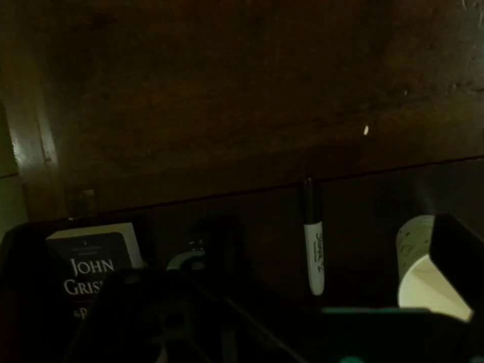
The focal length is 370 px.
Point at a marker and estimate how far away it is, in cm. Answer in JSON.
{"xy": [311, 198], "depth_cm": 38.9}
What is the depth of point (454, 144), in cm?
36.0
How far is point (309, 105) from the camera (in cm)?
38.4
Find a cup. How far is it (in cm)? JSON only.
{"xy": [412, 240], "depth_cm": 33.1}
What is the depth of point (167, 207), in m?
0.44
